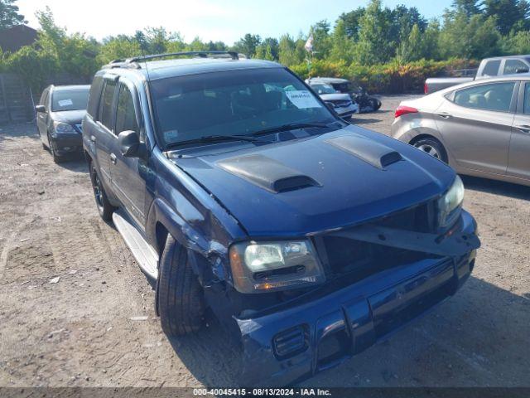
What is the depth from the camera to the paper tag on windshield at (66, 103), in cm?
1041.4
